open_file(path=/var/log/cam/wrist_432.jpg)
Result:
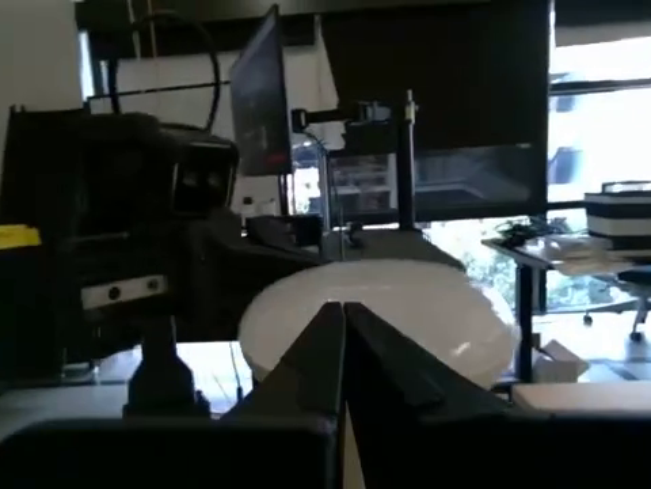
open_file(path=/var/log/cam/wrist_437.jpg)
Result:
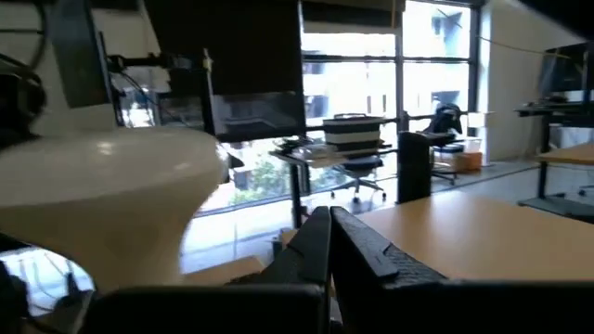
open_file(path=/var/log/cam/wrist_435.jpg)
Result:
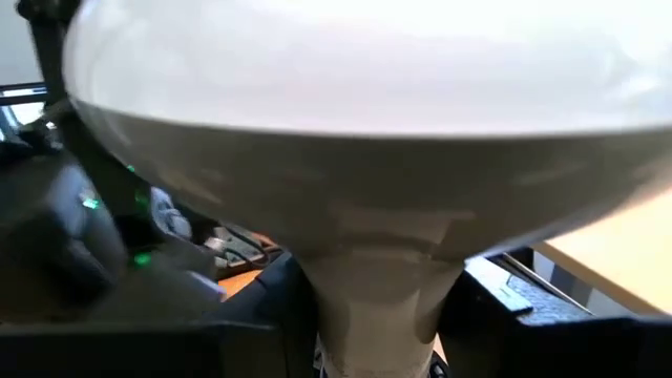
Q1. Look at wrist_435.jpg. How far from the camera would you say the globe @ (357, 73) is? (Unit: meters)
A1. 0.04 meters.

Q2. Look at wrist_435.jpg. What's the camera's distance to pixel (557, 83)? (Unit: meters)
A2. 0.04 meters.

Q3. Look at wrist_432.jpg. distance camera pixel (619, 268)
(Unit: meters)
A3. 1.72 meters.

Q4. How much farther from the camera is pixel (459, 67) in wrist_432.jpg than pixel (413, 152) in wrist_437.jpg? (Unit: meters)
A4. 1.93 meters.

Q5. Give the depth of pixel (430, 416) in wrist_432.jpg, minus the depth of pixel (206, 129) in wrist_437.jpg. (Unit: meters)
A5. -1.18 meters.

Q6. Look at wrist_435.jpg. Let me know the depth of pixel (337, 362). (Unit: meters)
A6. 0.09 meters.

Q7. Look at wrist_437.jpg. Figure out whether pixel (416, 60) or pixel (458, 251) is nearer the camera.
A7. Pixel (458, 251).

